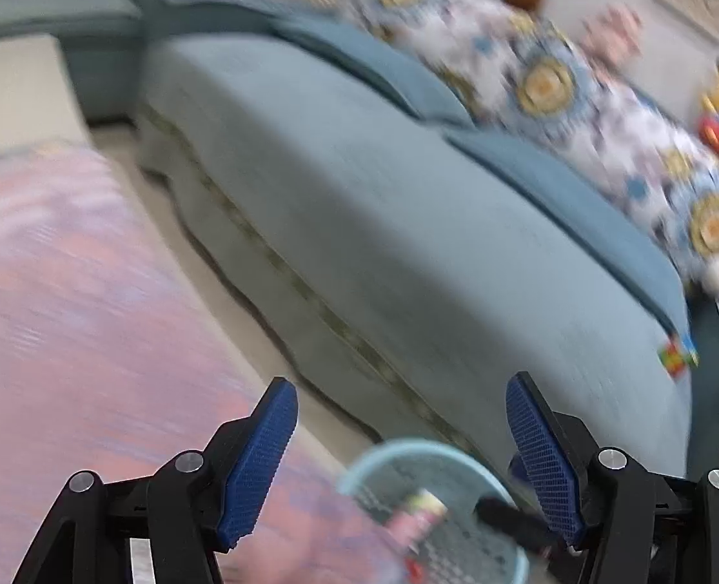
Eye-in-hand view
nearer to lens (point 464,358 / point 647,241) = Point 464,358
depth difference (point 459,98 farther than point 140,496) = 89.7 centimeters
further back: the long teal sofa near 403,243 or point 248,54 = Point 248,54
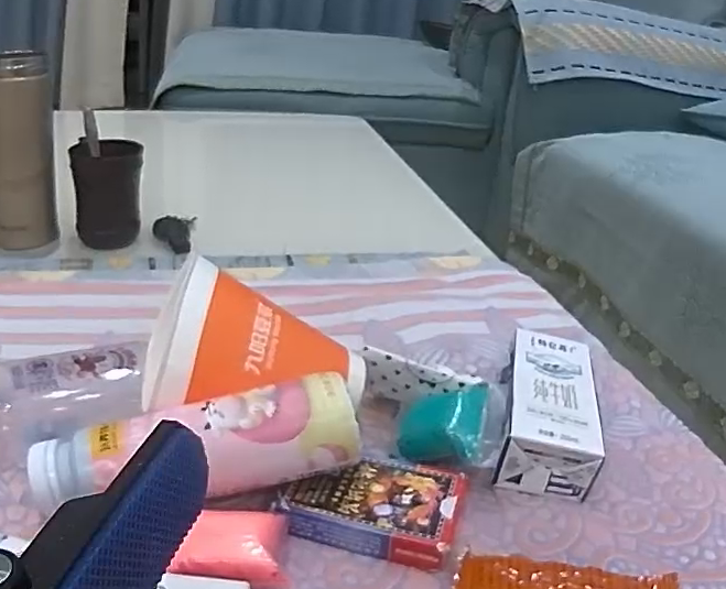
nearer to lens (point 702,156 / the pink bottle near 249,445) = The pink bottle near 249,445
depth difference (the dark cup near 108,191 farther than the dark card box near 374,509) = 28.0 centimeters
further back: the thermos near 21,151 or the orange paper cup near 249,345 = The thermos
